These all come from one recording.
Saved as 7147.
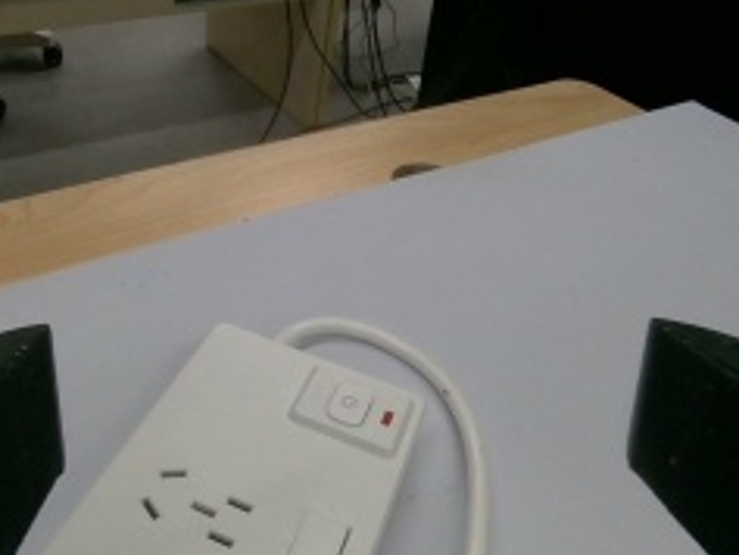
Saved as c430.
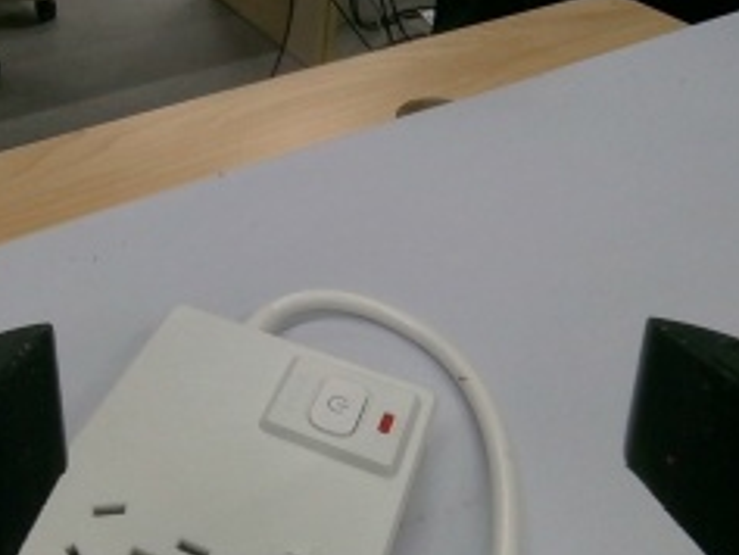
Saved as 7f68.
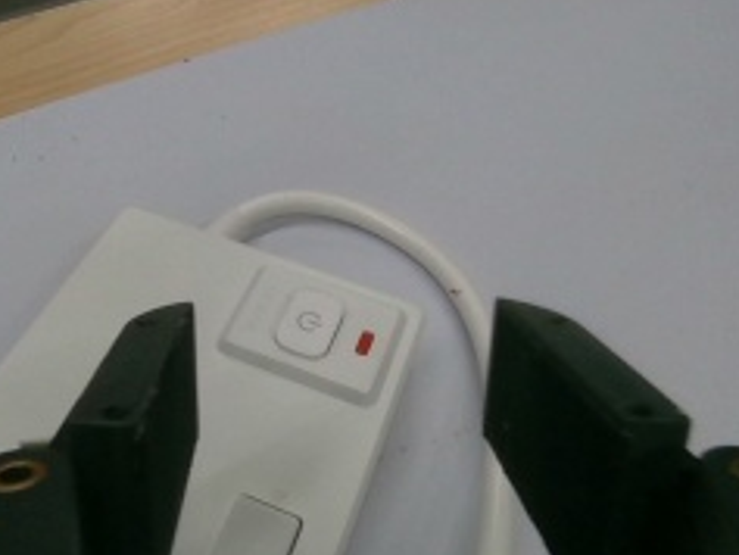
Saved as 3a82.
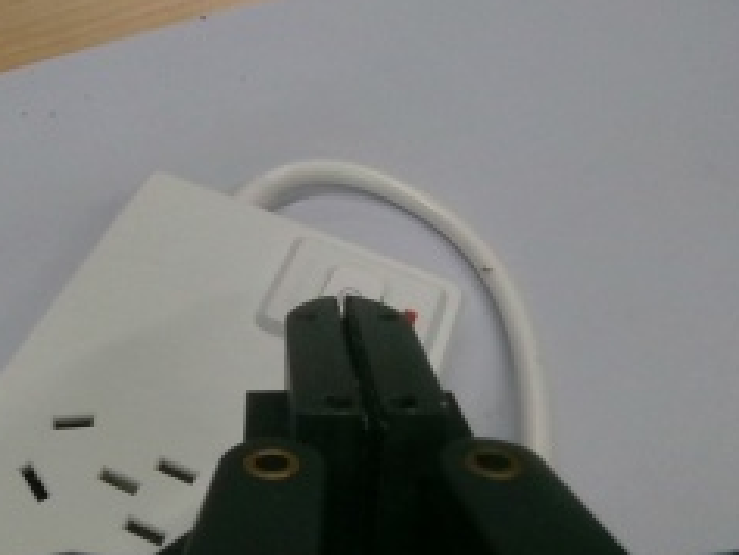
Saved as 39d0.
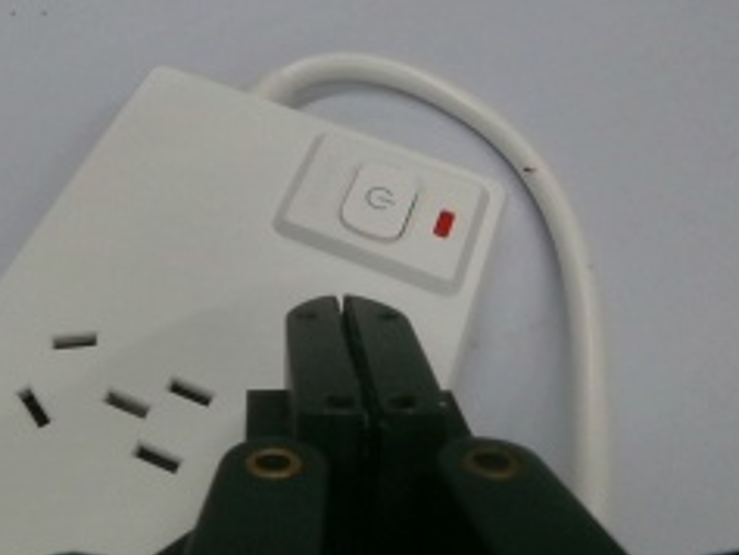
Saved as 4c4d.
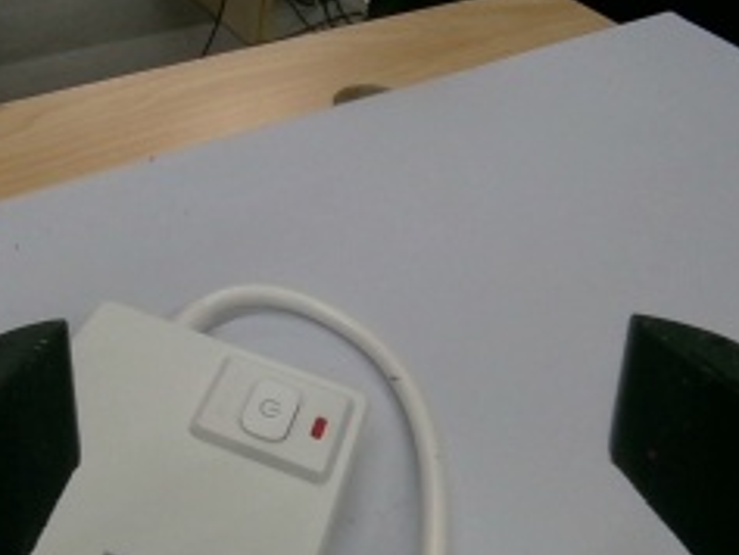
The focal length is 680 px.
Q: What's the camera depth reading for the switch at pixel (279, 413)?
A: That's 178 millimetres.
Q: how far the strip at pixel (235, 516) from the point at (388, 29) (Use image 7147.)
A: 1898 millimetres
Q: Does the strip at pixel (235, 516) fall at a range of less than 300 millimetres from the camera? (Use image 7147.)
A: Yes.
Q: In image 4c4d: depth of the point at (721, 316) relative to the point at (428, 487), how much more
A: Roughly 94 millimetres farther from the camera.
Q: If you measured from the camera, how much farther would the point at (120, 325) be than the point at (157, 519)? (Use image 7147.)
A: That's about 90 millimetres.
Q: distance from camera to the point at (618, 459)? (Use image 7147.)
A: 274 millimetres.
